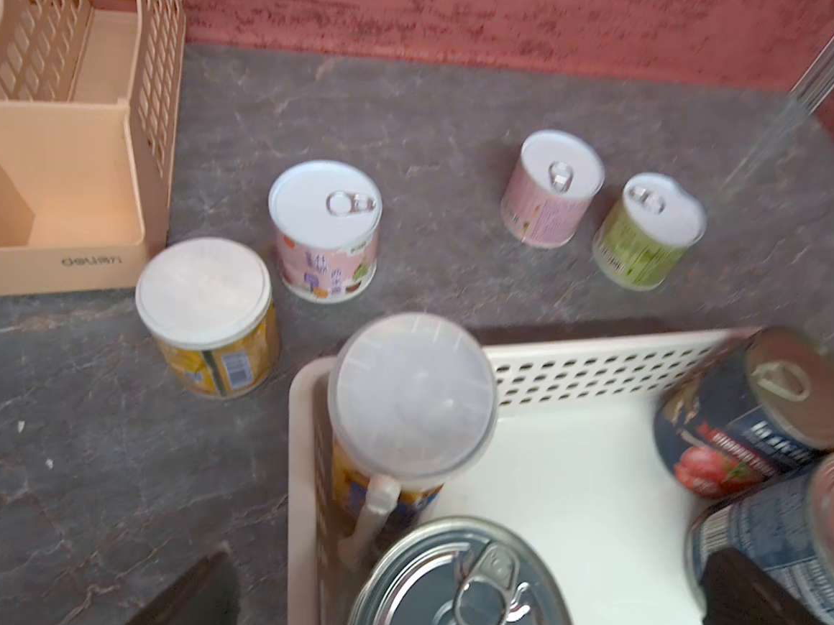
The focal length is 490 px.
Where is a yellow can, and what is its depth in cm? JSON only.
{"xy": [203, 293], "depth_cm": 26.4}
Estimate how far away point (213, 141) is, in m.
0.42
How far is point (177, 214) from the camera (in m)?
0.38
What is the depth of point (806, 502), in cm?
24.0
